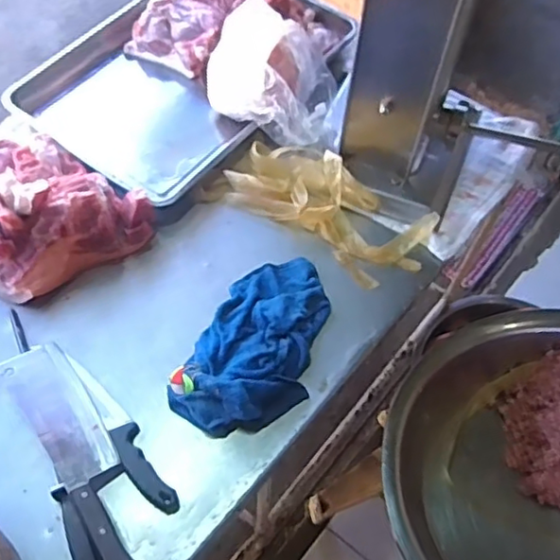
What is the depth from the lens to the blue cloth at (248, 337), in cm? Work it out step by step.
Opposite edges: (315, 267), (203, 433)
Real size across the view ≈ 28.9 cm
Apparent size = √((315 - 203)² + (433 - 267)²) = 200 px
Focal length ≈ 610 px
Depth = focal length · real size / apparent size = 610 · 28.9 / 200 = 88.1 cm
